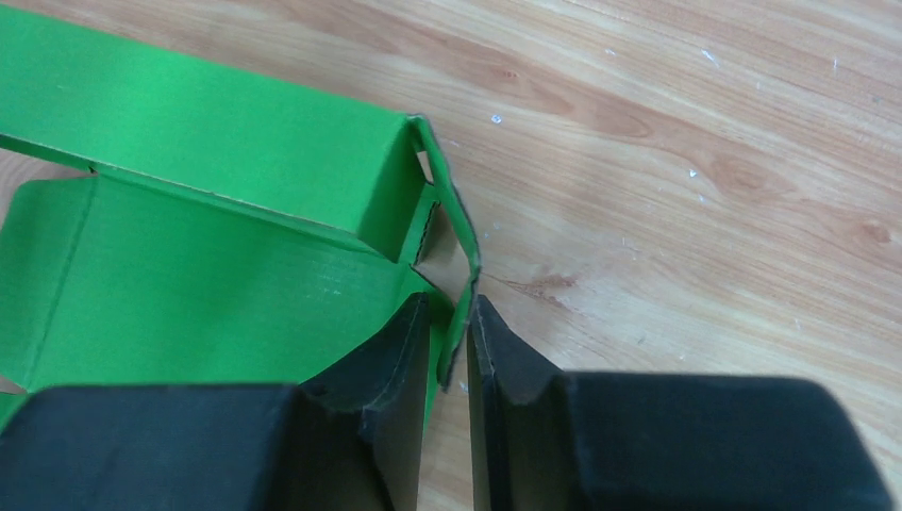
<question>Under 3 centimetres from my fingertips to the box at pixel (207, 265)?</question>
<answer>no</answer>
